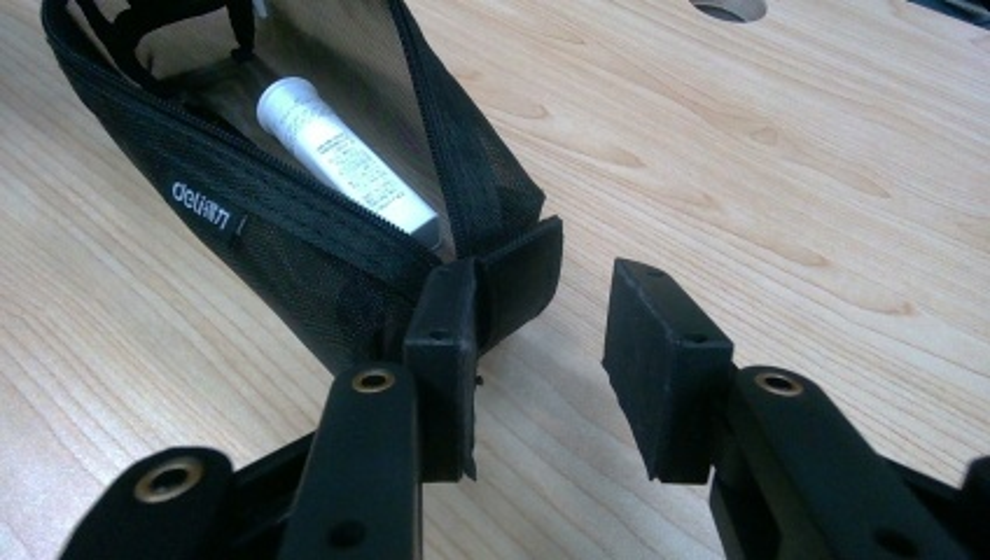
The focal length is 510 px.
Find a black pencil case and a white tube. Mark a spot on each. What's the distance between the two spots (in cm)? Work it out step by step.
Black pencil case: at (169, 64), depth: about 23.3 cm
White tube: at (297, 117), depth: about 19.1 cm
Gap in the image plane: about 8.5 cm
Depth gap = 23.3 - 19.1 = 4.2 cm
Distance = sqrt(gap in the image plane^2 + depth gap^2) = sqrt(8.5^2 + 4.2^2) = 9.5 cm
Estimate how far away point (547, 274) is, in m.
0.125
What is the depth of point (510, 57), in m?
0.261
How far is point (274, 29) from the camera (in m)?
0.228
